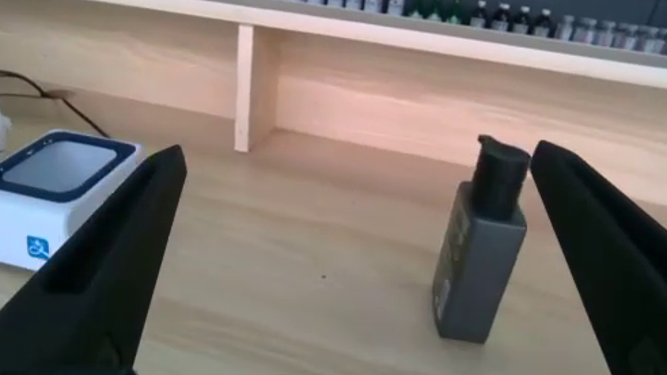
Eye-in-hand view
> Could you estimate how far pixel (463,269) is from the camera?
Depth: 0.29 m.
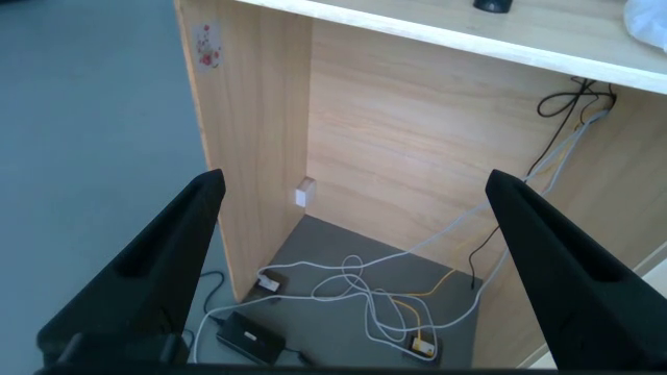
> Could you estimate how far pixel (471,128) is from the camera?
Depth: 0.93 m.
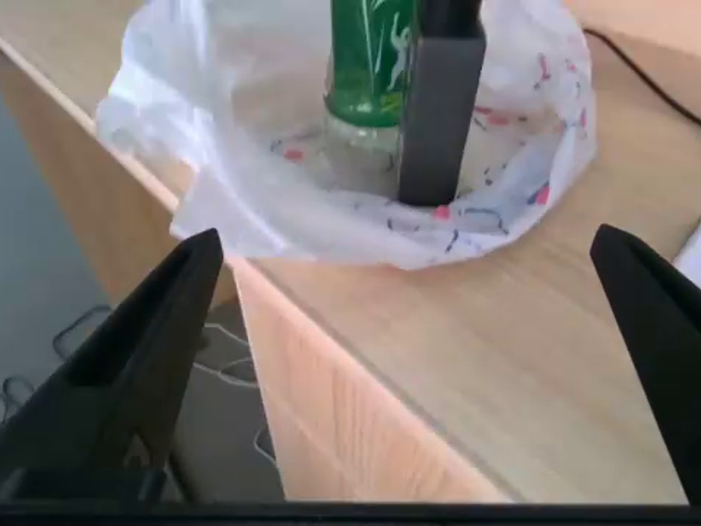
> Could you estimate how far pixel (119,195) is from the camera?
Depth: 1.01 m.
